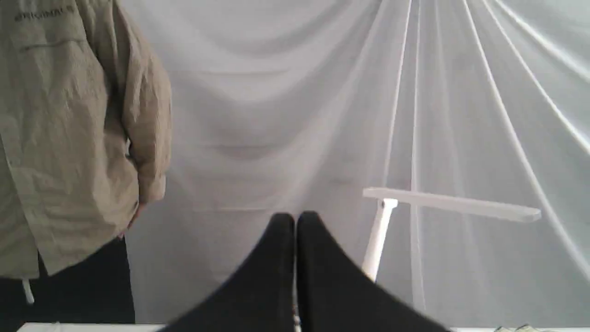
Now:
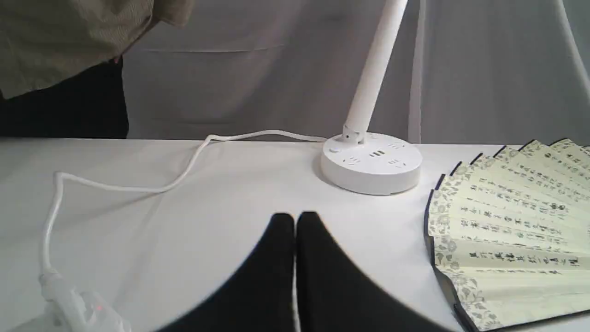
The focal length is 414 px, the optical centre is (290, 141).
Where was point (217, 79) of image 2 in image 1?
[244, 236]
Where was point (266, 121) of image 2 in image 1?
hidden
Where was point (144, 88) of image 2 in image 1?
[182, 244]
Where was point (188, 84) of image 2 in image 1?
[219, 240]
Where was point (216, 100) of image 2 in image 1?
[243, 255]
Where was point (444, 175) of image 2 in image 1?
out of view
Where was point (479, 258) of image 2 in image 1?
out of view
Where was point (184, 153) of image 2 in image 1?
out of view
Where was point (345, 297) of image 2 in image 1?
on the gripper
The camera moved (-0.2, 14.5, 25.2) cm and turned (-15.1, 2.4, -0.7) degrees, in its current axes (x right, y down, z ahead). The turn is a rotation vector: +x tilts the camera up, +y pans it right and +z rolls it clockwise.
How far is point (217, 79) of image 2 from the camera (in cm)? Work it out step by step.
In image 1: (244, 236)
Lens distortion: small
Corrected for the turn = (244, 236) rotated by (15.1, -2.4, 0.7) degrees = (227, 125)
Parallax in y = 125 - 79 = 46 px
Pixels from centre = 125 - 141 = -16 px
Depth = (focal length * move down - pixels from centre * move ahead) / parallax = (414 * 14.5 - (-16) * 25.2) / 46 = (6003 - (-403.2)) / 46 = 6406.2 / 46 = 139.3 cm
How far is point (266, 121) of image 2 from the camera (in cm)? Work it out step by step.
In image 1: hidden, so can't triangulate
Depth by eye ≈ 141.9 cm
